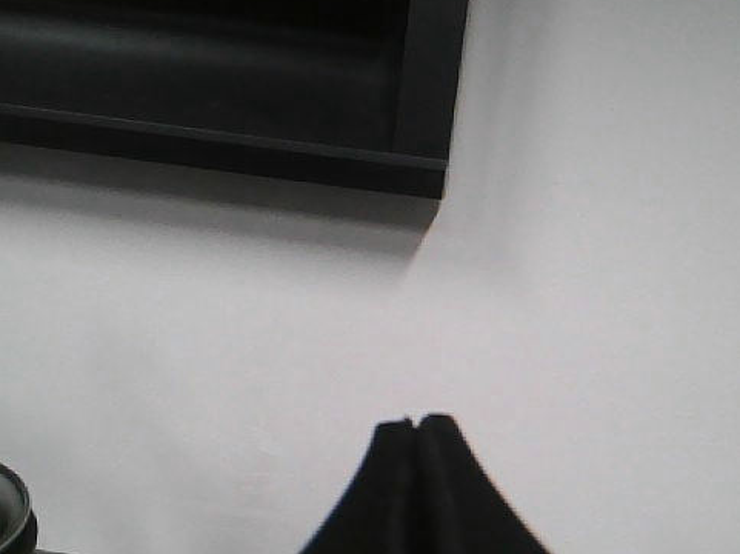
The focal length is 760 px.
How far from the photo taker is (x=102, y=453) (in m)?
0.571

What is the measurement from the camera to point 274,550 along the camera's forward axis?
568 mm

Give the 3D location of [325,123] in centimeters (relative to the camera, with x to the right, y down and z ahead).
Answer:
(-2.7, -9.4, 46.8)

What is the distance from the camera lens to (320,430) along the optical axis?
55.1cm

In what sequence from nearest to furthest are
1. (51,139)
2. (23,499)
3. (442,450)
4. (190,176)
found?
(442,450), (23,499), (51,139), (190,176)

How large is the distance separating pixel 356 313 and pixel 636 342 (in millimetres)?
198

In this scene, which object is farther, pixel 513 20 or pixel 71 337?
pixel 71 337

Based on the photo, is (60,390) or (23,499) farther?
(60,390)

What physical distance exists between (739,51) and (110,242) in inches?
17.51

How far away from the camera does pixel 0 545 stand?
1.042ft

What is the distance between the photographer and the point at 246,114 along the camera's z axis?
0.473 meters

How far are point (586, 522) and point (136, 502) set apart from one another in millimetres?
330

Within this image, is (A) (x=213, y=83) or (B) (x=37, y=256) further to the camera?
(B) (x=37, y=256)

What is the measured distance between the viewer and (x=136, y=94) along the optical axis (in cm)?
48.9

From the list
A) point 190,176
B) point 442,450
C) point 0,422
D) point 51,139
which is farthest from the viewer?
point 0,422

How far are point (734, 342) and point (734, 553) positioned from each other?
0.157 m

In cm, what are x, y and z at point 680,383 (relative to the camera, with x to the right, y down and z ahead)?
(21.9, 7.6, 52.7)

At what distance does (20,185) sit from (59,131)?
9.5 centimetres

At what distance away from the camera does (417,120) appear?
0.445m

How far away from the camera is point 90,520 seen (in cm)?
58.0

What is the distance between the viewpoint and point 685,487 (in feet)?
1.769

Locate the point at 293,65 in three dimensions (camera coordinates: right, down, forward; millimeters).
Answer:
(-48, -134, 481)

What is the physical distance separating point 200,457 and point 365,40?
31.7cm
